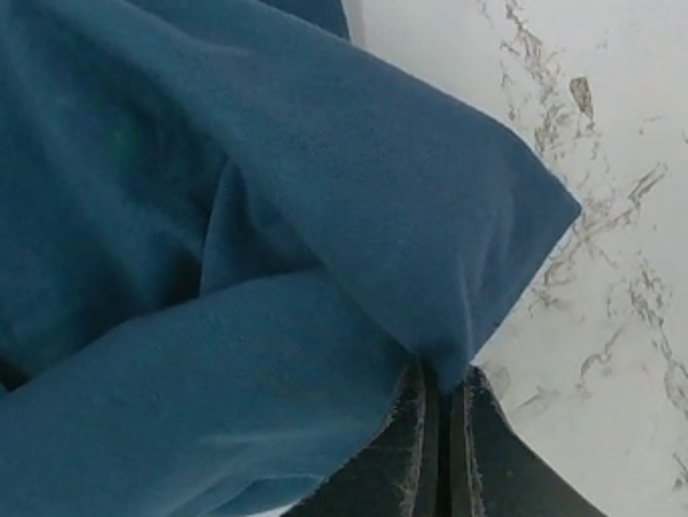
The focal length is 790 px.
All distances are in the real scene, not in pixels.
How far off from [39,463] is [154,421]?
0.102 ft

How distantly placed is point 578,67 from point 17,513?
0.220 metres

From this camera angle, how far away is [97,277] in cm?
22.4

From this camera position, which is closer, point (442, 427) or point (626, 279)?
point (442, 427)

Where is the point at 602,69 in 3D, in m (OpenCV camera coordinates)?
(0.093, -0.068, 0.276)

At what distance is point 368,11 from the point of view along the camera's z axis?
28.2 centimetres

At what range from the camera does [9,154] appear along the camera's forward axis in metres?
0.210

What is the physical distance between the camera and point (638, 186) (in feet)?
0.879

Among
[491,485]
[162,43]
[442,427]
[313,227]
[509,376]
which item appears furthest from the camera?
[509,376]

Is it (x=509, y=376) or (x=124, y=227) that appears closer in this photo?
(x=124, y=227)

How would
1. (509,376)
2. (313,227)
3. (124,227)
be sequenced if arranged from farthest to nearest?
(509,376) > (124,227) > (313,227)

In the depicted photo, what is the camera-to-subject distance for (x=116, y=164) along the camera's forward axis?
0.693ft

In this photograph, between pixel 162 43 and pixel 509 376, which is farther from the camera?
pixel 509 376

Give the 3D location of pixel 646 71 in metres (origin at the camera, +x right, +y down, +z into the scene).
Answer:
(0.110, -0.068, 0.275)

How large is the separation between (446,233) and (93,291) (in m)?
0.109

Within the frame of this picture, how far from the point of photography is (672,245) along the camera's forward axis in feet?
0.866

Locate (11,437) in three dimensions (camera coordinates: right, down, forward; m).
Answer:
(-0.079, 0.043, 0.200)

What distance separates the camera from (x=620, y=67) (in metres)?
0.276

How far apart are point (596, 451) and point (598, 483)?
11 mm

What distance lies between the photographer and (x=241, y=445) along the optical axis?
0.186 metres

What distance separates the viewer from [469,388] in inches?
4.97

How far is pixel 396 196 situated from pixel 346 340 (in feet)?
0.108

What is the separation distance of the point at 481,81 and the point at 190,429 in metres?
0.160
